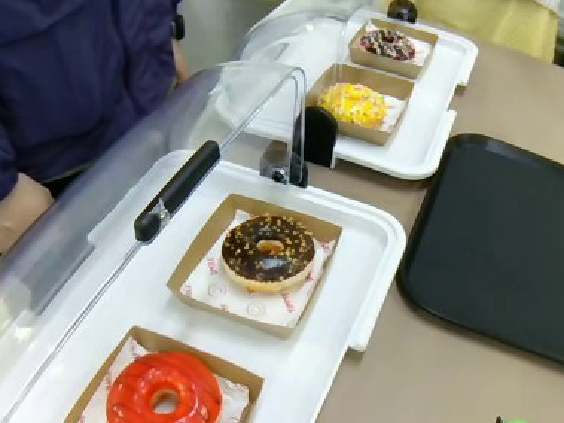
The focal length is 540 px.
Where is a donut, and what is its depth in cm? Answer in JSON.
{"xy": [173, 376], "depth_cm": 43.0}
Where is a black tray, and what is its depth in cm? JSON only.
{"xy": [514, 255], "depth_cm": 60.2}
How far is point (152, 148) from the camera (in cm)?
38.3
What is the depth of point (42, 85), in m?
0.557
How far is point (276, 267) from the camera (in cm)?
52.9
